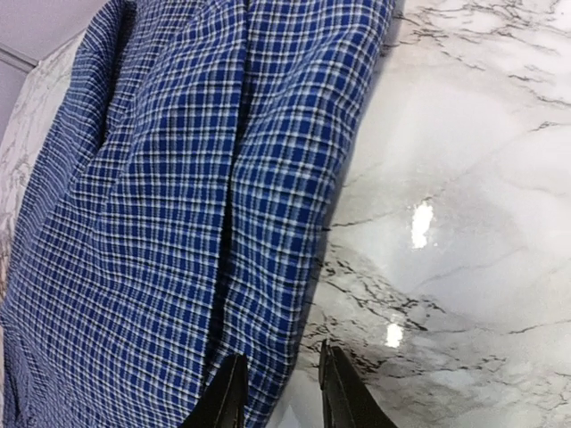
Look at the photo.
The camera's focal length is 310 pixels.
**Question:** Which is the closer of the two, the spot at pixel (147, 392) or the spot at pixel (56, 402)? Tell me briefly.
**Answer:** That would be the spot at pixel (147, 392).

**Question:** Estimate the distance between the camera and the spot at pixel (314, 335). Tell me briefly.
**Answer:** The spot at pixel (314, 335) sits about 101 millimetres away.

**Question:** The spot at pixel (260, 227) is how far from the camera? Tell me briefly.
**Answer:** The spot at pixel (260, 227) sits about 103 millimetres away.

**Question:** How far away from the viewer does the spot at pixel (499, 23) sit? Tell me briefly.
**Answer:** The depth is 88 millimetres.

